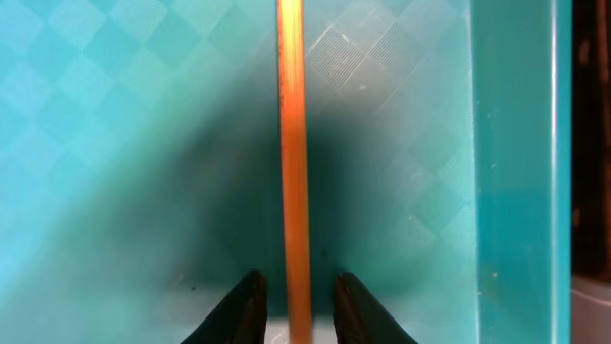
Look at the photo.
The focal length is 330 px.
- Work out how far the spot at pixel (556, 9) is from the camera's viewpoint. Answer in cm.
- About 7.7 cm
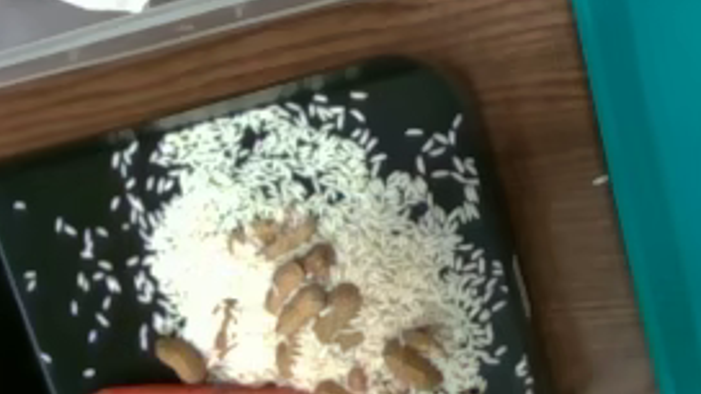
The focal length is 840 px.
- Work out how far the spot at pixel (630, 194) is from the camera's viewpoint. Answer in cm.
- About 27.6 cm
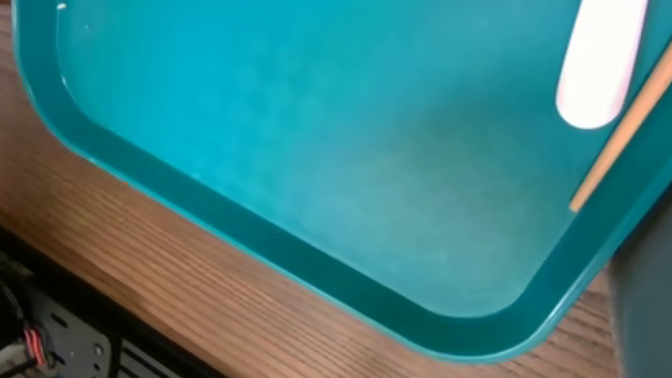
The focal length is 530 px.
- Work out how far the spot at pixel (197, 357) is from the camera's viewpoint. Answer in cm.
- About 35.1 cm
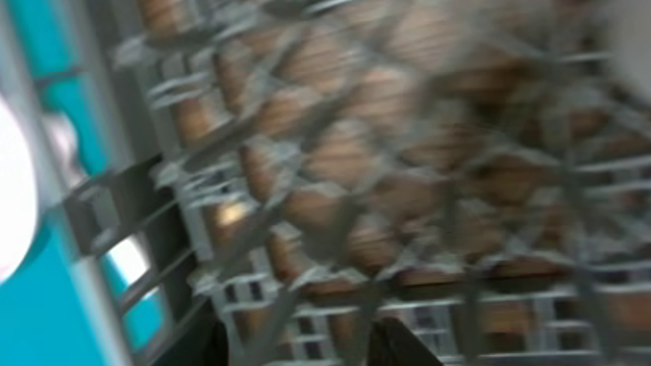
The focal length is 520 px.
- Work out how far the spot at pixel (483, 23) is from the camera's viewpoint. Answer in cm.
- About 24.3 cm
